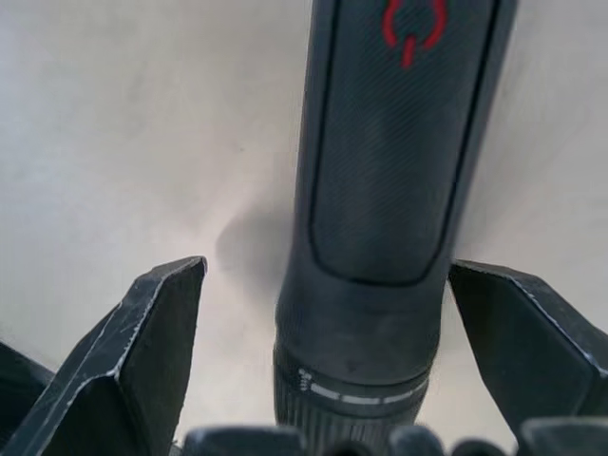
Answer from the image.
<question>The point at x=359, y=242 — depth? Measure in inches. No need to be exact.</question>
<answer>3</answer>
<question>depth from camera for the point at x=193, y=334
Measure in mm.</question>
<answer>93</answer>
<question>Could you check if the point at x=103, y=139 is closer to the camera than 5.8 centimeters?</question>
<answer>No</answer>
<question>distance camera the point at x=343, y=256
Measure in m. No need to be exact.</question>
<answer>0.07</answer>
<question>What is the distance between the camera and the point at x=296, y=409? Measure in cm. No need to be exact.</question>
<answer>9</answer>
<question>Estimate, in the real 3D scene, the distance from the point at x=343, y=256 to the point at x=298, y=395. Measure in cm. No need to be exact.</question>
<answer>4</answer>
